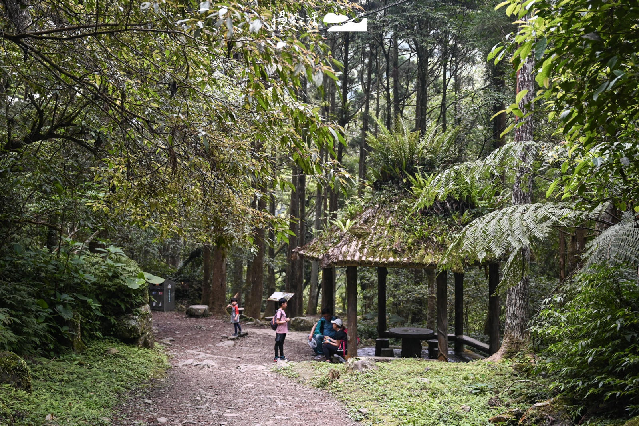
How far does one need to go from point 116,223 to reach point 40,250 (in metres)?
1.38

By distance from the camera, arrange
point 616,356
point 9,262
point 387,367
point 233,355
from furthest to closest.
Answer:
point 233,355
point 387,367
point 9,262
point 616,356

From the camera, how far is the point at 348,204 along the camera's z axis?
1228 cm

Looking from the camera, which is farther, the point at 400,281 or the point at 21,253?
the point at 400,281

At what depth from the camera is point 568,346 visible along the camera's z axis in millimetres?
5020

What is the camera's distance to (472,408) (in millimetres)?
5652

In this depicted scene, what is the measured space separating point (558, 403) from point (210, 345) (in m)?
9.69

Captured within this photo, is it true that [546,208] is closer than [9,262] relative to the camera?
Yes

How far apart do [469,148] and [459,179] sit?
41.4 ft

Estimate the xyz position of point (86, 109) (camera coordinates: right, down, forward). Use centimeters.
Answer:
(-372, -165, 713)

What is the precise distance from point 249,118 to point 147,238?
1369 cm

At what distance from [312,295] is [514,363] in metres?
14.9

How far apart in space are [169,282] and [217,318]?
3213 mm

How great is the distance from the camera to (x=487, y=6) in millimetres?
14234

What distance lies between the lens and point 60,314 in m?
7.32

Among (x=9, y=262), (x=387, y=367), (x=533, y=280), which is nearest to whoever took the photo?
(x=9, y=262)

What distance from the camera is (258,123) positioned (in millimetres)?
4484

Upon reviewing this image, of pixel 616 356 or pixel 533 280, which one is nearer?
pixel 616 356

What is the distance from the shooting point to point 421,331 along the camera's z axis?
12.4 m

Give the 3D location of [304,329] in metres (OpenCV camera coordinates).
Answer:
(-0.57, 4.31, 16.55)

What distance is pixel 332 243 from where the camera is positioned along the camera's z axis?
10578mm

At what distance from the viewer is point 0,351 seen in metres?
5.36

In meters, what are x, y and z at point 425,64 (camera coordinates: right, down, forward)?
(4.64, -6.53, 19.58)
